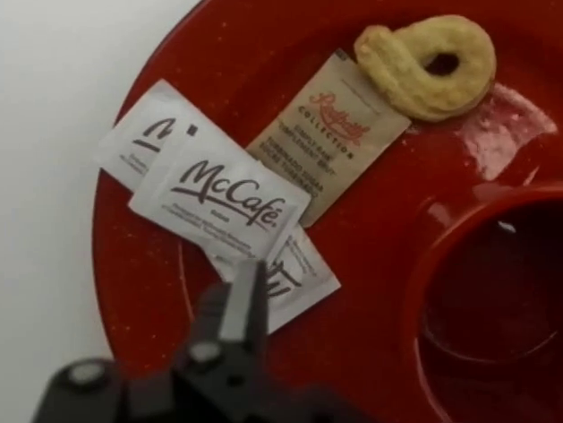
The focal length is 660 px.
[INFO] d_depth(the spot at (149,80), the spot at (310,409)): 0.172m
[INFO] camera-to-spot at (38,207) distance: 0.295m
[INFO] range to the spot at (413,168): 0.278m
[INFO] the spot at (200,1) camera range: 0.258m
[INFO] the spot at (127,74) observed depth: 0.285m
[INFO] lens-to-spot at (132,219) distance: 0.277m
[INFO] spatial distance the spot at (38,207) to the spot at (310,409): 0.232m
